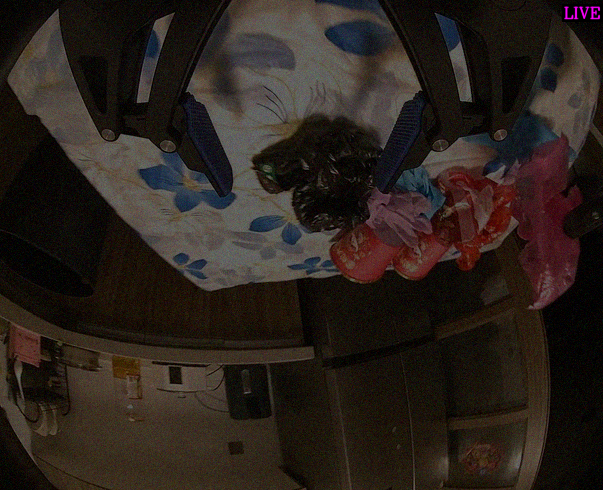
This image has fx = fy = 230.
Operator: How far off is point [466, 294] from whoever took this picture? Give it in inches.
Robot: around 40.4 inches
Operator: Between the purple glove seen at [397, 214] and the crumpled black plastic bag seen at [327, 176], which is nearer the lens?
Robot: the crumpled black plastic bag
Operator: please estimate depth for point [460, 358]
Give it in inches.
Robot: around 39.0 inches
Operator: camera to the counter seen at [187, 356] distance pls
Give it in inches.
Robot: around 25.1 inches
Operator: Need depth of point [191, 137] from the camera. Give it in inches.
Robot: around 2.7 inches
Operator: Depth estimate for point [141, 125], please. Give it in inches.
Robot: around 2.4 inches
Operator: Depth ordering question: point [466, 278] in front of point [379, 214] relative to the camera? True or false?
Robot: false
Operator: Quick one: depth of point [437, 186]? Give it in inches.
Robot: around 8.7 inches
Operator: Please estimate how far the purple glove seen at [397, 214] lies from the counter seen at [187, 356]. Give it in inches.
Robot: around 29.5 inches
